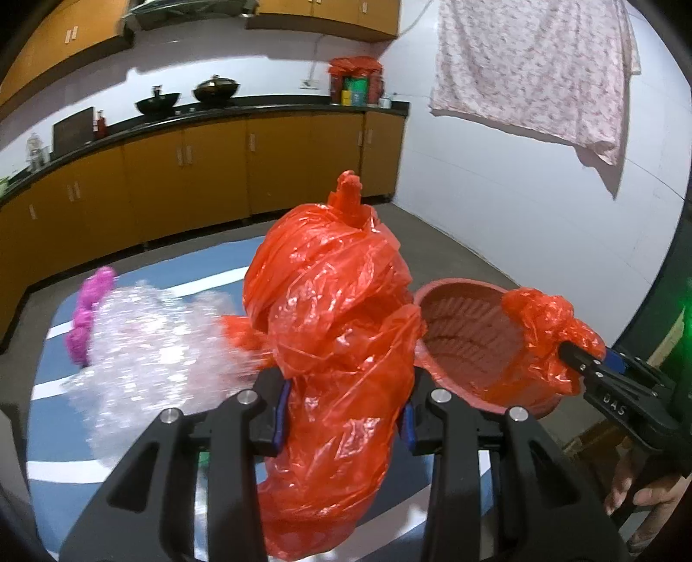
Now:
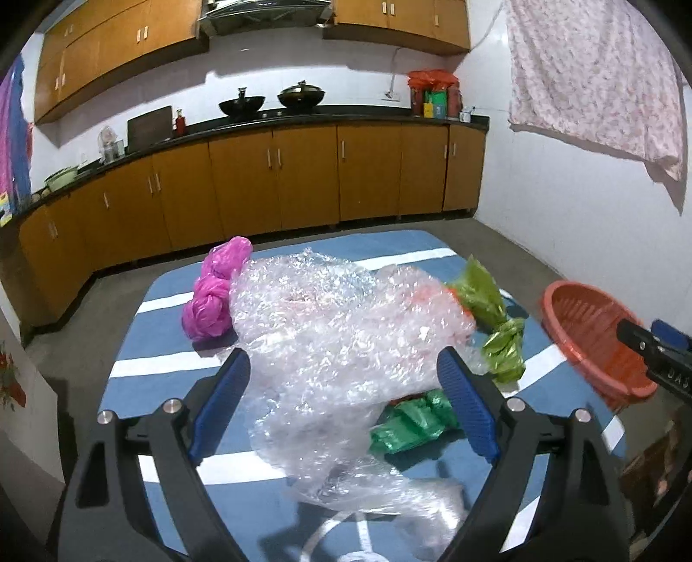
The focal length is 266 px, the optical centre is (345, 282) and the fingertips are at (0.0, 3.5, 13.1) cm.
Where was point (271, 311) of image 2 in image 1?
[112, 341]
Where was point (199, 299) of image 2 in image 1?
[73, 330]
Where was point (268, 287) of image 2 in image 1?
[112, 319]
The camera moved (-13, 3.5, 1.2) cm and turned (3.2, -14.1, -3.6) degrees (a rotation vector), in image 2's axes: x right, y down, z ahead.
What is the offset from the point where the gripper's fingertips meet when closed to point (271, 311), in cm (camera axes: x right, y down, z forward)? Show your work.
Match in image 1: (112, 341)
Lens distortion: too large to triangulate
Depth by eye ≈ 21.1 cm
Right of the camera ≈ -6.0 cm
Down from the camera ≈ 2.4 cm
From the fingertips = (right, down, depth) − fingertips = (-6.0, 2.4, 21.1) − (0.0, 3.5, 13.1) = (-6.0, -1.1, 8.0) cm
If I closed now, would that point be between the fingertips? no
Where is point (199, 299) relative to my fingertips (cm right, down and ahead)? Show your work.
Match in image 1: (73, 330)
Lens distortion: too large to triangulate
Depth by eye ≈ 25.8 cm
Right of the camera ≈ -15.9 cm
Down from the camera ≈ 1.9 cm
From the fingertips = (right, down, depth) − fingertips = (-15.9, 1.9, 25.8) − (0.0, 3.5, 13.1) = (-15.9, -1.6, 12.7) cm
If I closed now, would that point be between the fingertips? no
